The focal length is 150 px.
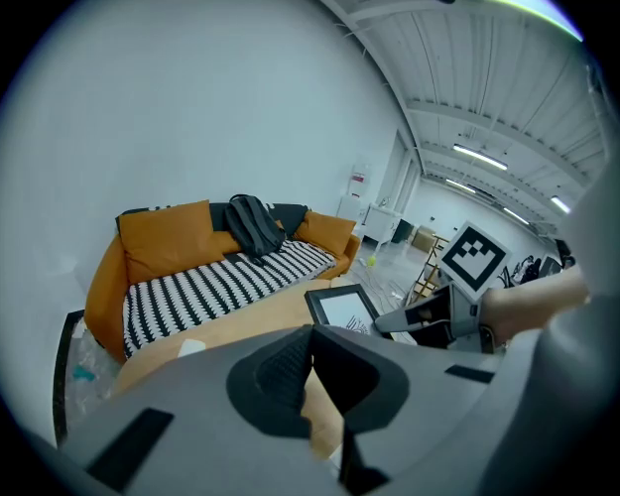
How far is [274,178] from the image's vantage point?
119.8cm

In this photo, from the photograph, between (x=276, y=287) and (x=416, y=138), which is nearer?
(x=276, y=287)

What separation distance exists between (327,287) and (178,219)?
88.0 centimetres

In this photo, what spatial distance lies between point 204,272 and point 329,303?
75.8cm

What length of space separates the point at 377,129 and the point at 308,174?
1.618m

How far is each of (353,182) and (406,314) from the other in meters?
2.064

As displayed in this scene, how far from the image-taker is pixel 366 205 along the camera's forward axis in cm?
266.9

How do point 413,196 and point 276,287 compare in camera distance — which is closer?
point 276,287

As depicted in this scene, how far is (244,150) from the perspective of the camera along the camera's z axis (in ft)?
3.013

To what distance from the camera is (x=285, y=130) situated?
3.435ft

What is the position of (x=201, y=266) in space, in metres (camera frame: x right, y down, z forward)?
(-0.601, 0.100, 0.722)

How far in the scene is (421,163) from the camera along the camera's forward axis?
4.140 meters

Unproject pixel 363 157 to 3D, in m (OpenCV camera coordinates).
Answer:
(0.789, -1.339, 1.954)

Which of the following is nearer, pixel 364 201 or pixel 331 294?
pixel 331 294

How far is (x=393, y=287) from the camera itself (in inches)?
71.20

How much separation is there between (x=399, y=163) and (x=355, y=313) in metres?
4.671

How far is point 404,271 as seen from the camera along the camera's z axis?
7.864ft

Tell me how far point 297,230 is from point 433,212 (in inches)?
222.18

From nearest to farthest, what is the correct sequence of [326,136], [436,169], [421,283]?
[326,136], [421,283], [436,169]

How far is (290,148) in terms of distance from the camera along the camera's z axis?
3.815ft

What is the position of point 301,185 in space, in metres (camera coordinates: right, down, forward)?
(-0.088, -0.633, 1.437)

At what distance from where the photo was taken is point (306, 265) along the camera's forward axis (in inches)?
40.53

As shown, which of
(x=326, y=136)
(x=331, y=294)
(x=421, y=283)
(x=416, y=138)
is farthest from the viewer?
(x=416, y=138)
